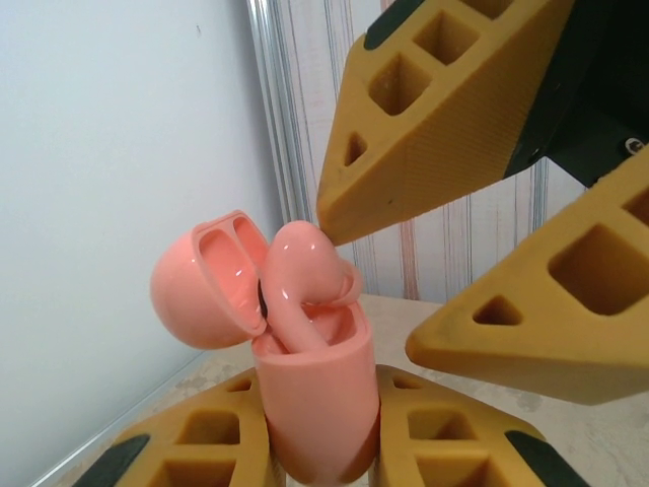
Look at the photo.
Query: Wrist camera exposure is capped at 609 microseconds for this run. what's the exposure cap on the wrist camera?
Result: It's capped at 609 microseconds.
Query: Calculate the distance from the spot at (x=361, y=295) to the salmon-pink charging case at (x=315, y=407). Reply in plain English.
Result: Between the spot at (x=361, y=295) and the salmon-pink charging case at (x=315, y=407), the distance is 72 cm.
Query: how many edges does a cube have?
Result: 12 edges
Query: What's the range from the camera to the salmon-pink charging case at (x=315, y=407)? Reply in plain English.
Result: Along the camera's viewing axis, the salmon-pink charging case at (x=315, y=407) is 6 cm out.
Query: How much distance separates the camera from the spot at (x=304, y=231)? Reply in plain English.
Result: The spot at (x=304, y=231) has a depth from the camera of 7 cm.
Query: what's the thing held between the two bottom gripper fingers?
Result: an earbud charging case
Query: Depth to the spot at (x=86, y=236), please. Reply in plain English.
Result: From where the picture was taken, the spot at (x=86, y=236) is about 56 cm away.
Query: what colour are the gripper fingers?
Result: They're a mustard yellow.
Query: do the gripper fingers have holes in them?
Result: yes, several
